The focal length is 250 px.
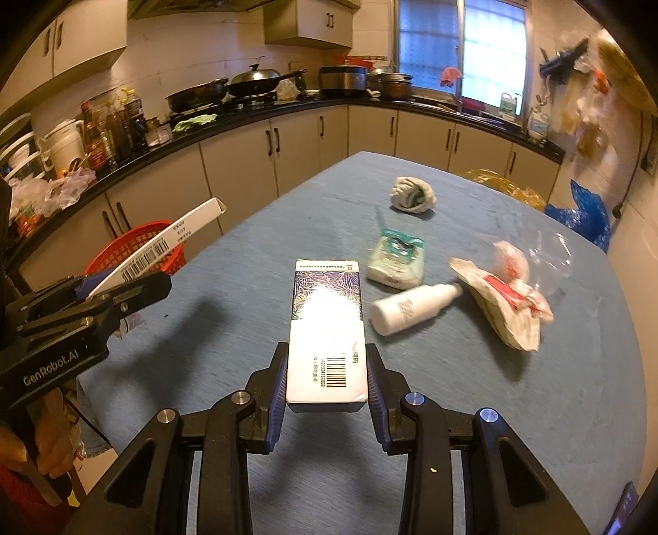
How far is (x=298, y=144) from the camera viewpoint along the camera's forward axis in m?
1.205

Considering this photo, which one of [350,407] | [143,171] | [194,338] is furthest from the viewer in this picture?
[143,171]

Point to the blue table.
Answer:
(535, 412)

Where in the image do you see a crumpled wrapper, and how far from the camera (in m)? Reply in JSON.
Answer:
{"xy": [510, 296], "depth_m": 0.187}

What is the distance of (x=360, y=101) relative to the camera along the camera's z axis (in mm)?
1340

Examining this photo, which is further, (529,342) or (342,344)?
(529,342)

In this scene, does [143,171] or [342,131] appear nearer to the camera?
[143,171]

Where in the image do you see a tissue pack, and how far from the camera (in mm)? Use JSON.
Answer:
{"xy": [395, 259], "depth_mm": 249}

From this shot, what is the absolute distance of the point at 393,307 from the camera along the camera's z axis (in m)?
0.196

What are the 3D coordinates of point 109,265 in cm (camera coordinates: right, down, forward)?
(-37.7, -3.2, 32.3)

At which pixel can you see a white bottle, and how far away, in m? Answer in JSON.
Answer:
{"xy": [411, 309], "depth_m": 0.198}

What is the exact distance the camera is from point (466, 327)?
0.692ft

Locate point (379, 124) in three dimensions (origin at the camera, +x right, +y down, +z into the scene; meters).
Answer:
(0.364, -1.043, 1.383)

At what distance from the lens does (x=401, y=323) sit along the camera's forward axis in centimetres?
19.5

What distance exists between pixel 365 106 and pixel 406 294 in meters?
1.647

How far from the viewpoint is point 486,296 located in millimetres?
194

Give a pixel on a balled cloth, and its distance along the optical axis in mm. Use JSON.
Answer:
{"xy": [411, 196], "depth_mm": 332}

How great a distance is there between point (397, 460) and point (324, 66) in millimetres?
1958

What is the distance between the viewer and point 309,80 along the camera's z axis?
152.6 centimetres

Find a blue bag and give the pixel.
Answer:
(588, 214)

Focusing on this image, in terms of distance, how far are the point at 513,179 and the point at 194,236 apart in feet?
5.658

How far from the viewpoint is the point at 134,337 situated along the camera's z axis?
20.0 cm

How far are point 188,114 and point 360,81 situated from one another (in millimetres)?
1144
